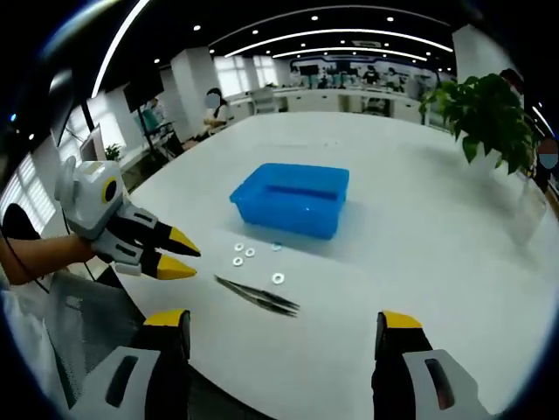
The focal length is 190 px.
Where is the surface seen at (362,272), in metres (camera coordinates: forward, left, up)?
(0.211, -0.100, -0.061)

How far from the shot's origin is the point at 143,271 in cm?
15.4

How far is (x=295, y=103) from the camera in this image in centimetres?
230.3

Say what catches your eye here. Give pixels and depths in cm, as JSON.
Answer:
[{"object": "container", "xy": [293, 197], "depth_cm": 33.8}, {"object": "tweezers", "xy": [257, 297], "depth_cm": 21.2}]

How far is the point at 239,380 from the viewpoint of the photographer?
0.453 ft

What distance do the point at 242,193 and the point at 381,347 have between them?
0.29 meters

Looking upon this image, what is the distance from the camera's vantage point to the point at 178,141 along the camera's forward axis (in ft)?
7.02

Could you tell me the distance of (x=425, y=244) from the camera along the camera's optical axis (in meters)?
0.21

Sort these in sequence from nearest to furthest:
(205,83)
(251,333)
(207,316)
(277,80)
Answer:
(251,333), (207,316), (205,83), (277,80)

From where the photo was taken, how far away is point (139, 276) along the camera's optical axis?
25.6 centimetres

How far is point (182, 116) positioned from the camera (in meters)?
3.52

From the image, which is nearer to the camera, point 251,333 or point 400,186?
point 251,333

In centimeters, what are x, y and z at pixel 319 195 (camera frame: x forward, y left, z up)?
(32.9, -6.8, 5.1)

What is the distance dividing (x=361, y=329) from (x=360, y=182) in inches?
11.07

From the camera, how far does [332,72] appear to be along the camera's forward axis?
3649 millimetres

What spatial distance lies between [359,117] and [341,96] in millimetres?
1975

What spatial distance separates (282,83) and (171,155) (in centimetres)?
485.7
